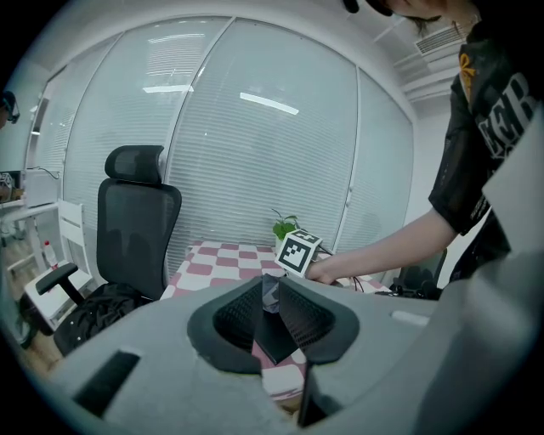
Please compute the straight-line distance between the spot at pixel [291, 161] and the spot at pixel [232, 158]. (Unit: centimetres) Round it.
roughly 32 cm
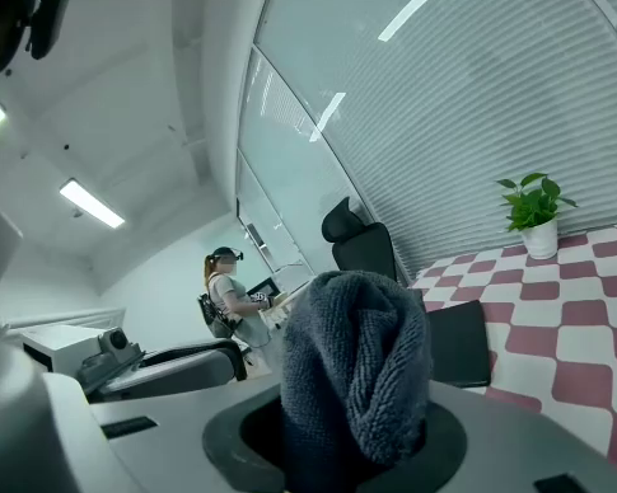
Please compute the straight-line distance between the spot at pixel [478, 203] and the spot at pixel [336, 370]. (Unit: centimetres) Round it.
roughly 72 cm
